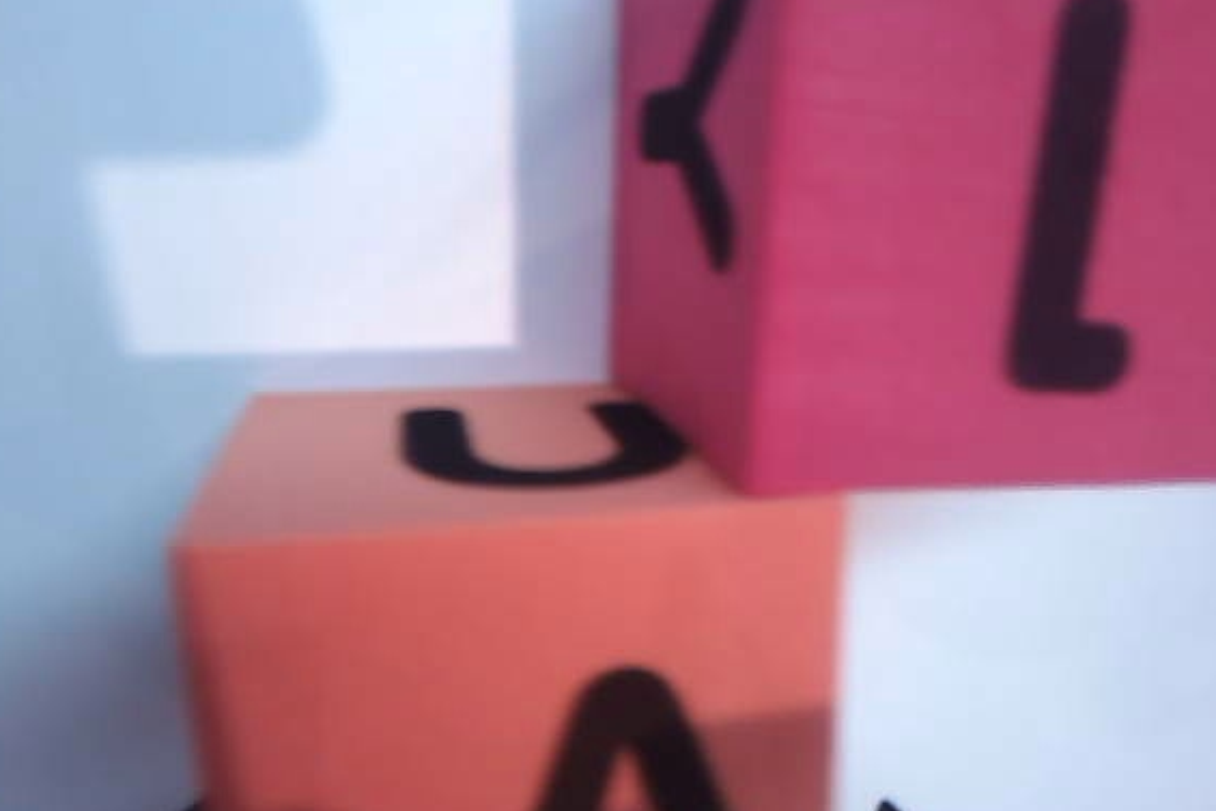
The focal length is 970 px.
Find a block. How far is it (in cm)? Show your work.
Pixel: (511, 674)
Endpoints: (190, 672), (831, 672)
Apparent size = 831 − 190 = 641 px
Real size ≈ 5.1 cm
Distance from the camera = focal length × real size ÷ apparent size = 970 × 5.1 ÷ 641 = 7.7 cm
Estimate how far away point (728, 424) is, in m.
0.08
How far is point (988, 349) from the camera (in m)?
0.08
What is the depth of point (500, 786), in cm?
7.9
